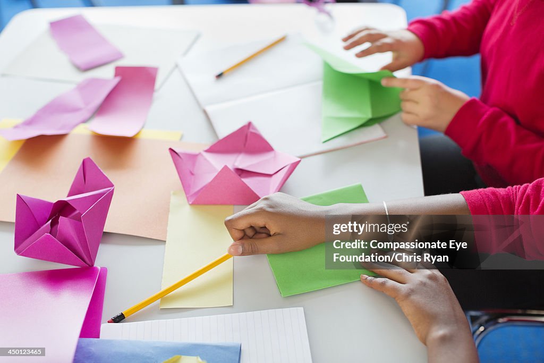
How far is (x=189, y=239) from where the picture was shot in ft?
2.22

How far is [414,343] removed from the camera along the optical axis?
581mm

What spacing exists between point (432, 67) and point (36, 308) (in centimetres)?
175

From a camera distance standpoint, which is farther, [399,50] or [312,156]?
[399,50]

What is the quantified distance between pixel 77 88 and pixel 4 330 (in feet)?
1.60

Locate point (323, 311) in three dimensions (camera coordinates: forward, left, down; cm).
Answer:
(60, -6, 16)

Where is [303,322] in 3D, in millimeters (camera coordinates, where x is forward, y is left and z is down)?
(593, -38, 172)

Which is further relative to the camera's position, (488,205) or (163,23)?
(163,23)

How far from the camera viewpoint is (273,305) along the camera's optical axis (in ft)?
2.01

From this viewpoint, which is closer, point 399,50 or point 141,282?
point 141,282

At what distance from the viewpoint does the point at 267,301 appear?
2.02 feet

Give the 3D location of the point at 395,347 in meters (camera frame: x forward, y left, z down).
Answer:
(0.58, -0.15, 0.20)

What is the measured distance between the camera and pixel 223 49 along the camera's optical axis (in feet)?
3.26

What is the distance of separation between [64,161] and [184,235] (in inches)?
10.2

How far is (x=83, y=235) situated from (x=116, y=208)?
83 millimetres

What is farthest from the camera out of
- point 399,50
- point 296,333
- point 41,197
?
point 399,50

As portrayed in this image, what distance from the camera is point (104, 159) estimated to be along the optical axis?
0.79 meters

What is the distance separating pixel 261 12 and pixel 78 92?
0.44m

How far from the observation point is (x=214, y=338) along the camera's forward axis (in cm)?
58

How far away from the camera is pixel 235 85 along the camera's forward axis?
92 centimetres

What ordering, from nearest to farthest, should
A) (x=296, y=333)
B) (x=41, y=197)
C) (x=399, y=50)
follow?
1. (x=296, y=333)
2. (x=41, y=197)
3. (x=399, y=50)

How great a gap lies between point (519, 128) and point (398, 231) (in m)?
0.31

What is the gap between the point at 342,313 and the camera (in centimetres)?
60
